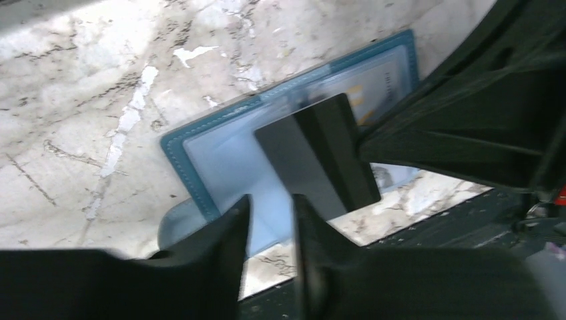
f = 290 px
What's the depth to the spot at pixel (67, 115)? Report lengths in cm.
13.4 cm
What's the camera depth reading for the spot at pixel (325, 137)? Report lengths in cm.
16.7 cm
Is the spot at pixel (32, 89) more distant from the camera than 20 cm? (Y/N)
N
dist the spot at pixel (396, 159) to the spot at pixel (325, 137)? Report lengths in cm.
4.1 cm
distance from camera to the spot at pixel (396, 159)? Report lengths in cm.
15.8 cm
